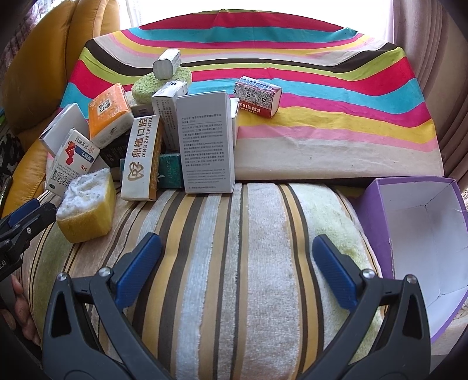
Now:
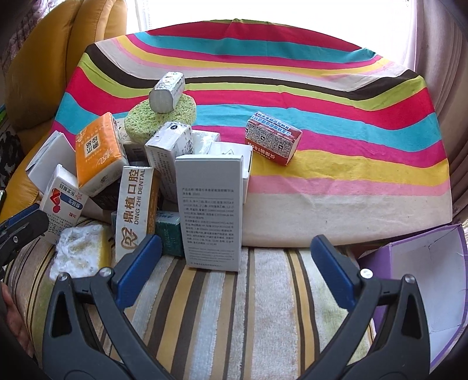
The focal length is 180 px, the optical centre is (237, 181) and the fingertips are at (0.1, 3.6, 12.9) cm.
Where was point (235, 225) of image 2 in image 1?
[224, 143]
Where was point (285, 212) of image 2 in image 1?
[272, 151]
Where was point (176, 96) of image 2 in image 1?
[175, 66]
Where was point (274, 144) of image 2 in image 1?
[258, 98]
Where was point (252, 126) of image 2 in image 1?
[239, 87]
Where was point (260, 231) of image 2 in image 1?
[250, 165]
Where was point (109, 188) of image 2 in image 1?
[118, 139]
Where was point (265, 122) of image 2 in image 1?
[249, 82]
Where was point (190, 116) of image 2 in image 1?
[187, 79]
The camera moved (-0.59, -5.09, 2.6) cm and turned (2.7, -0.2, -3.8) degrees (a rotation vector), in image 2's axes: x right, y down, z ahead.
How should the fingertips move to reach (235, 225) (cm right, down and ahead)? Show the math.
Same point in image 1: (224, 143)
Lens distortion: small
With the camera's turn undone = (224, 143) rotated by (-2.7, 0.2, 3.8) degrees = (227, 151)
Parallax in y = 151 - 225 = -74 px
Pixels from centre = 151 - 181 = -30 px
Depth = (focal length · move down - pixels from centre · move ahead) / parallax = (180 · (-5.09) - (-30) · 2.6) / (-74) = (-916.2 - (-78)) / (-74) = -838.2 / (-74) = 11.3 cm
Right of the camera = (x - centre x) · depth / focal length = (235 - 237) · 11.3 / 180 = -0.1 cm
Down from the camera = (y - centre y) · depth / focal length = (225 - 181) · 11.3 / 180 = 2.8 cm
From the fingertips = (right, down, depth) - fingertips = (-0.1, 2.8, 11.3) - (0.1, 3.6, 12.9) = (-0.2, -0.8, -1.6) cm
Between the fingers? maybe
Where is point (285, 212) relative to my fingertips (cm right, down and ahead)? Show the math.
Same point in image 1: (272, 151)
Lens distortion: small
With the camera's turn undone = (272, 151) rotated by (-2.7, 0.2, 3.8) degrees = (274, 162)
Parallax in y = 162 - 212 = -50 px
Pixels from centre = 162 - 181 = -19 px
Depth = (focal length · move down - pixels from centre · move ahead) / parallax = (180 · (-5.09) - (-19) · 2.6) / (-50) = (-916.2 - (-49.4)) / (-50) = -866.8 / (-50) = 17.3 cm
Right of the camera ≈ 4.9 cm
Down from the camera ≈ 3.1 cm
From the fingertips = (right, down, depth) - fingertips = (4.9, 3.1, 17.3) - (0.1, 3.6, 12.9) = (4.8, -0.5, 4.4) cm
Between the fingers? no
